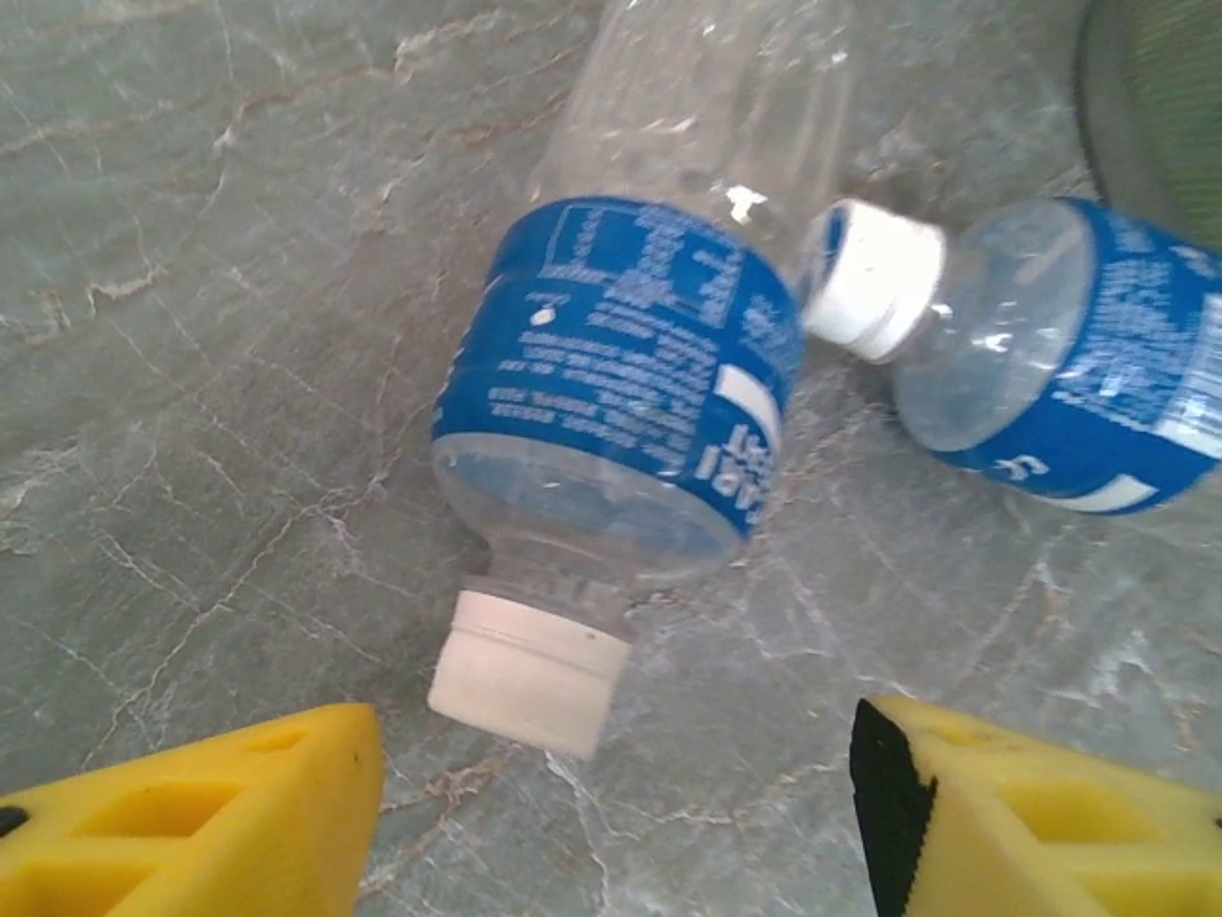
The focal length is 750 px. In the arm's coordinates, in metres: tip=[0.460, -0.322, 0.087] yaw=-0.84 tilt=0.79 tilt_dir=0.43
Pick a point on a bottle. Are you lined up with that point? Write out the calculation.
Bottle: pixel (608, 415)
Spot straight below the gripper: (568, 728)
Offset right in the image: about 0.003 m
Offset up in the image: about 0.045 m
Image right, in the arm's axes = (cos(yaw), sin(yaw)) = (cos(-0.84), sin(-0.84)) = (0.667, -0.745)
Image up, in the arm's axes = (-sin(yaw), cos(yaw)) = (0.745, 0.667)
Move = offset right * image right + offset up * image up = 0.003 * (0.667, -0.745) + 0.045 * (0.745, 0.667) = (0.036, 0.028) m
New position = tip + move = (0.460, -0.322) + (0.036, 0.028) = (0.496, -0.294) m
Distance to move = sqrt(0.036^2 + 0.028^2) = 0.046 m
Lined up (within 0.02 m)? 0.046 >= 0.02, so no
